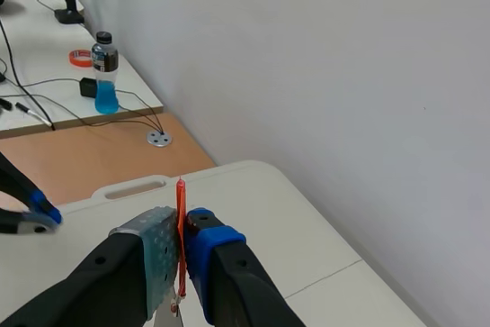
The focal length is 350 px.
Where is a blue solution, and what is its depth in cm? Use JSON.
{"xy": [105, 103], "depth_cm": 104.6}
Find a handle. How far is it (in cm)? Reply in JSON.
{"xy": [151, 182], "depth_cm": 61.0}
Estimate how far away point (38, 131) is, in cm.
96.3
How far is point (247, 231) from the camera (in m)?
0.580
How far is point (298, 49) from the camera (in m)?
0.653
